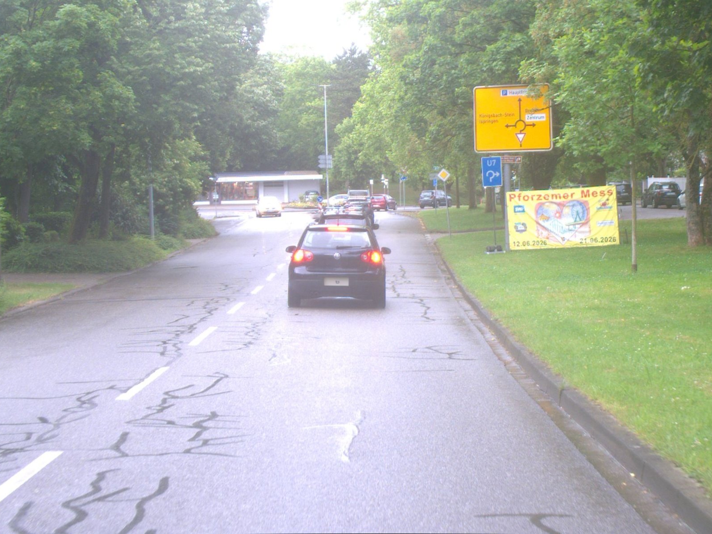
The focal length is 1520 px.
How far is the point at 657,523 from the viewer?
8.00 metres

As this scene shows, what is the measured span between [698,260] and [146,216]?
2747 cm

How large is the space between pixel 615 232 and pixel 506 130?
4589 millimetres

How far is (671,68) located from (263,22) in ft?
69.3

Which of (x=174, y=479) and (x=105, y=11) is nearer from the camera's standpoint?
(x=174, y=479)

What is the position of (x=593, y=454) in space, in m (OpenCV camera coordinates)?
(1.62, 1.27, 10.38)

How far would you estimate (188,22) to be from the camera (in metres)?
39.7

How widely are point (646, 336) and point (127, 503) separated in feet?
32.6

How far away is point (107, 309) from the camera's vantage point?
26699 millimetres

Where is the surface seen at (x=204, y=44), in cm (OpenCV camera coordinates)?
(-391, -571, 3948)

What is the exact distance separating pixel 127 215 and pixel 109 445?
46567mm

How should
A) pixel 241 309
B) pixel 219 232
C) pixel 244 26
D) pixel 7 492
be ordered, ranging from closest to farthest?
1. pixel 7 492
2. pixel 241 309
3. pixel 244 26
4. pixel 219 232

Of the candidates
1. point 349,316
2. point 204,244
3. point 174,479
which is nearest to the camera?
point 174,479

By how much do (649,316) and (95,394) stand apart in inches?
354

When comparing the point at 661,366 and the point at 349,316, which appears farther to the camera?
the point at 349,316

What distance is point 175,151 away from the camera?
54175mm

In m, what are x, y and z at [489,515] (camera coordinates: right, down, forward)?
(0.71, 1.31, 8.04)

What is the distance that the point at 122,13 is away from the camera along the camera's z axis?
1299 inches

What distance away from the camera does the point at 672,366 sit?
13.9 meters

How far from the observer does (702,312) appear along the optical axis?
2085 centimetres

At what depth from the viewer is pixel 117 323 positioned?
2302 centimetres

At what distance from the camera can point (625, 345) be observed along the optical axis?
16045 mm

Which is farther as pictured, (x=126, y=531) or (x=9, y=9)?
(x=9, y=9)
